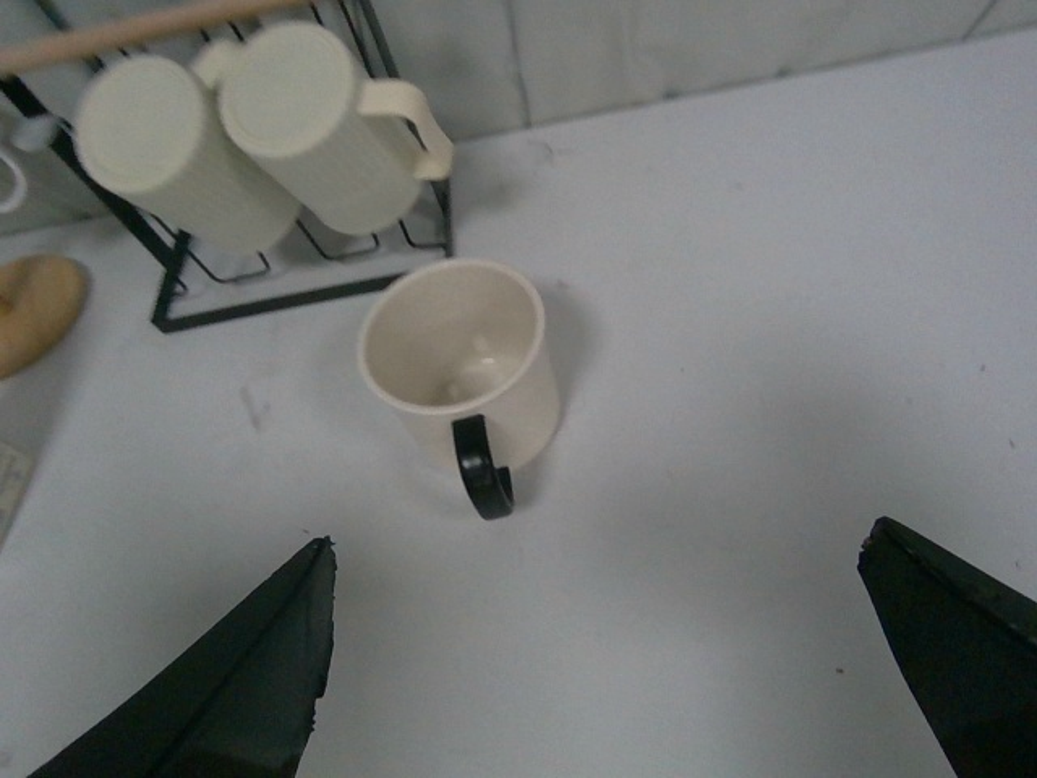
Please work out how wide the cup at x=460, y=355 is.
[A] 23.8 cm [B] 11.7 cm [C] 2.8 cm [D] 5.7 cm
B

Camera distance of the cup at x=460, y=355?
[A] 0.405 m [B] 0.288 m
A

